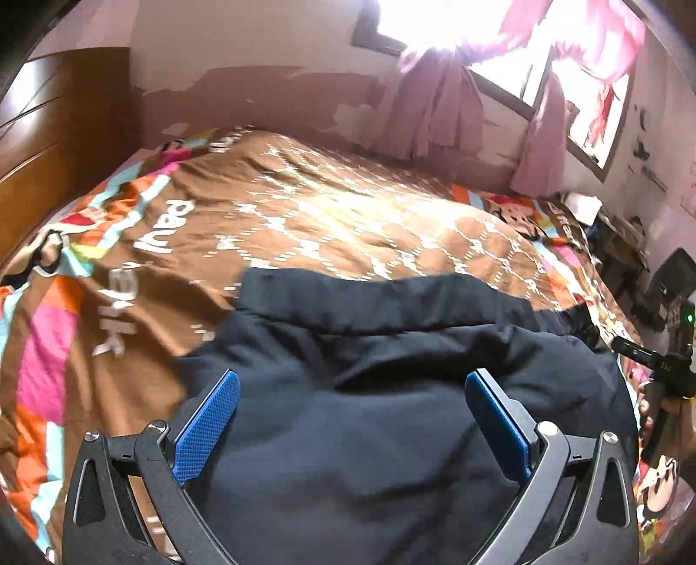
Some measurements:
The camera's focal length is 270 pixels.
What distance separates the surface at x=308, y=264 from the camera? About 32.0 centimeters
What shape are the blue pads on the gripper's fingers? Long and flat, roughly rectangular
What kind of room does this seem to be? It looks like a bedroom with a window above the bed.
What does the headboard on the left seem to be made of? The headboard looks like it is made of brown polished wood.
